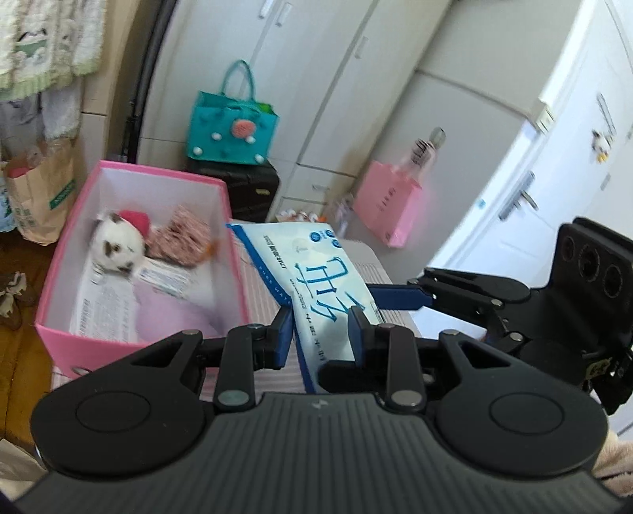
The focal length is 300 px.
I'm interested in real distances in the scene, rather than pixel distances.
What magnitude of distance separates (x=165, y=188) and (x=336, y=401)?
1.423ft

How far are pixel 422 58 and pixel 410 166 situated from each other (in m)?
0.587

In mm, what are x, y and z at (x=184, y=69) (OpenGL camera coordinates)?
(-471, 614, -827)

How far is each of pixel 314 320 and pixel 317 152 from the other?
1229mm

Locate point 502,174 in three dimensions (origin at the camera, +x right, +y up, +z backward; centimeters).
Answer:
(60.9, 23.1, -82.7)

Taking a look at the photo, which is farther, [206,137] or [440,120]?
[440,120]

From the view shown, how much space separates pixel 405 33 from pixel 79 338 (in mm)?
1410

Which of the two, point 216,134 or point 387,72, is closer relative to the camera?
point 216,134

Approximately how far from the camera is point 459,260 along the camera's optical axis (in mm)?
1058

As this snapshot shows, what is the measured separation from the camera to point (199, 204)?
0.438 m

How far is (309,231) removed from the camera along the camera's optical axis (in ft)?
0.661

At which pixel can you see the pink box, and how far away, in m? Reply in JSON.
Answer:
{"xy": [233, 253], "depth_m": 0.331}

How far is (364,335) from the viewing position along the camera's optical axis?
11.2cm

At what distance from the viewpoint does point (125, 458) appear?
0.109 ft

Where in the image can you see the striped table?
(257, 288)

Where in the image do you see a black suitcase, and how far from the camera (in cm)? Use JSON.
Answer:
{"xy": [245, 186], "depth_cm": 101.2}

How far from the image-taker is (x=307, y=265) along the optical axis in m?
0.183

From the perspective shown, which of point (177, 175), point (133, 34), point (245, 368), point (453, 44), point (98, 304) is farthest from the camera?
point (453, 44)

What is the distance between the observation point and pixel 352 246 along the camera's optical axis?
2.220ft

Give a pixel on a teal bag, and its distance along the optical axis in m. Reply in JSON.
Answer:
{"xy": [231, 130], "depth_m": 0.879}

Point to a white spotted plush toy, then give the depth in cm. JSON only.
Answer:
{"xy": [116, 245], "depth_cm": 29.6}

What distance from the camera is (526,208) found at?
95.9 cm
